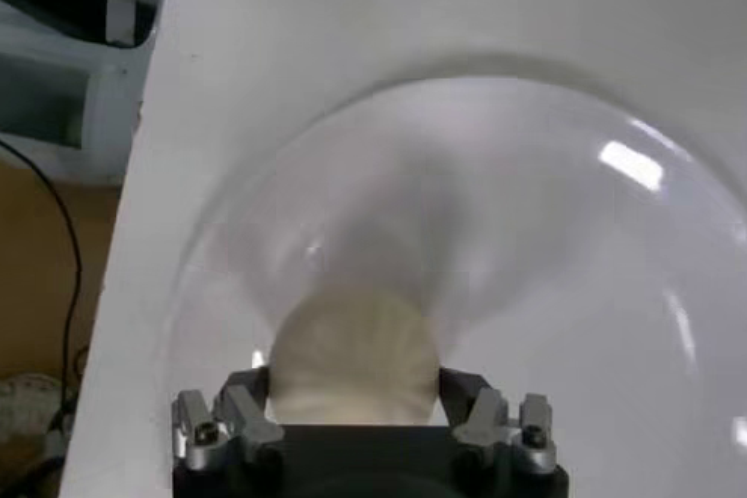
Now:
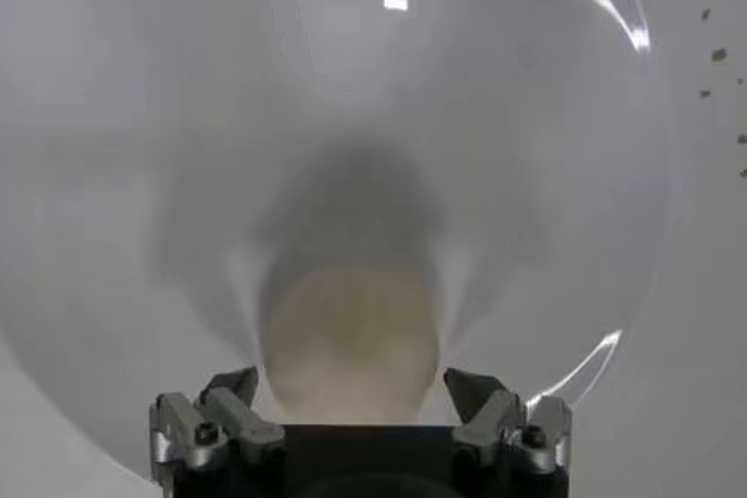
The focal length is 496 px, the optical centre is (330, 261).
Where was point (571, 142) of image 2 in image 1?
[696, 406]
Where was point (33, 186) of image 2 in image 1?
[213, 361]
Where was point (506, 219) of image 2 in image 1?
[619, 463]
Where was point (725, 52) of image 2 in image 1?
out of view
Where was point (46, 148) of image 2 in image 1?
[229, 332]
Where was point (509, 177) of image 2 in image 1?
[628, 425]
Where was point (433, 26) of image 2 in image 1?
[581, 280]
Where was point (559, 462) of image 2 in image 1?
on the gripper
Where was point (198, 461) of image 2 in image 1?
on the gripper
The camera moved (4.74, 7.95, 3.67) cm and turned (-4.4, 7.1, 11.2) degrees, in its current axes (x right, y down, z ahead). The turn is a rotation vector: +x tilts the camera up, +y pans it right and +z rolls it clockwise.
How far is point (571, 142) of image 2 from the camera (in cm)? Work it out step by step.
In image 1: (696, 406)
Lens distortion: small
Without the rotation = (696, 406) rotated by (4.4, -7.1, -11.2) degrees = (620, 295)
Disparity in y = 295 - 142 = 153 px
Pixels from centre = 295 - 261 = 34 px
Depth = (focal length * move down - pixels from centre * move ahead) / disparity = (496 * 7.95 - 34 * 3.67) / 153 = (3943.2 - 124.78) / 153 = 3818.42 / 153 = 25.0 cm
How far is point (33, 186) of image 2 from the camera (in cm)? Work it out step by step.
In image 1: (213, 361)
Lens distortion: small
Without the rotation = (213, 361) rotated by (4.4, -7.1, -11.2) degrees = (167, 352)
Disparity in y = 352 - 186 = 166 px
Pixels from centre = 352 - 261 = 91 px
Depth = (focal length * move down - pixels from centre * move ahead) / disparity = (496 * 7.95 - 91 * 3.67) / 166 = (3943.2 - 333.97) / 166 = 3609.23 / 166 = 21.7 cm
